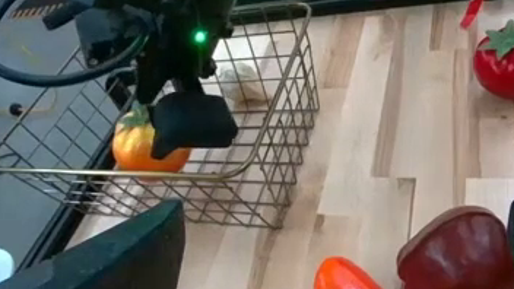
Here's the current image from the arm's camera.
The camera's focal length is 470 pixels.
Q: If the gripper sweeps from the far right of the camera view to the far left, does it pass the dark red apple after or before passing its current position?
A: before
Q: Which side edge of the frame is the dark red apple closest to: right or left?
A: right
